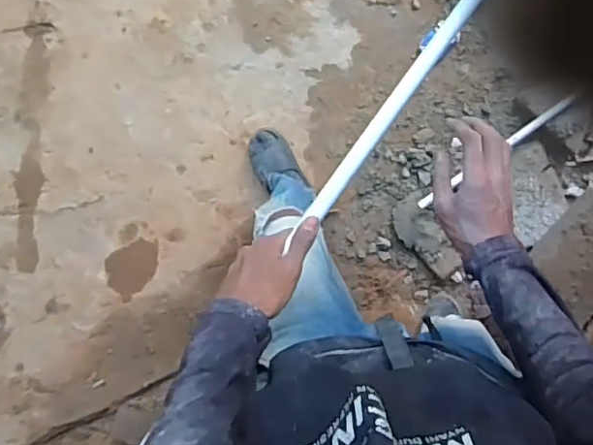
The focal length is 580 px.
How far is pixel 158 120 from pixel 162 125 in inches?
0.60

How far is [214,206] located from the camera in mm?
1518

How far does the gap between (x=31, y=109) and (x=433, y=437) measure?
1420mm

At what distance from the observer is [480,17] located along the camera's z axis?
1394mm

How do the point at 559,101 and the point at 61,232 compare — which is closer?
the point at 559,101

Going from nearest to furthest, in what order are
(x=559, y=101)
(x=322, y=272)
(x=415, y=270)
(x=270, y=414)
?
1. (x=270, y=414)
2. (x=322, y=272)
3. (x=559, y=101)
4. (x=415, y=270)

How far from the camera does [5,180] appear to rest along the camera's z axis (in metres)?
1.582

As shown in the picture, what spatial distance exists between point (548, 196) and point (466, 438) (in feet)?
3.511

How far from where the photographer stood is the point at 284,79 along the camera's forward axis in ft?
4.835

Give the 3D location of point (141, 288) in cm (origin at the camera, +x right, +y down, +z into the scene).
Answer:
(-37.4, 15.4, 157.5)

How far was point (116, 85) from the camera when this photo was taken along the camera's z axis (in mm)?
1506

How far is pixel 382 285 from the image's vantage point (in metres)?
1.512

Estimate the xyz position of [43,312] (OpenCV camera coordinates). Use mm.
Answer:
(-611, 209, 1604)

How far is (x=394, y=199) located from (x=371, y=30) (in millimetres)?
437

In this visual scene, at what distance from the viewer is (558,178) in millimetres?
1356

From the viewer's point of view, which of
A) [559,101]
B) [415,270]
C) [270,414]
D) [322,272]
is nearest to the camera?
[270,414]

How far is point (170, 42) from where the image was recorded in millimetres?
1487

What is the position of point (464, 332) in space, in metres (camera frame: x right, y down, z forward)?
(0.213, 0.136, 0.728)

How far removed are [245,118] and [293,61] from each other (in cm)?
18.9

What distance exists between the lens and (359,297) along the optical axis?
5.018 feet

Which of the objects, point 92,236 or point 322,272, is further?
point 92,236

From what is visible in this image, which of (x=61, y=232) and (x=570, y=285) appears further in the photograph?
(x=61, y=232)

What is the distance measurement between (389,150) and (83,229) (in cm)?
79.2
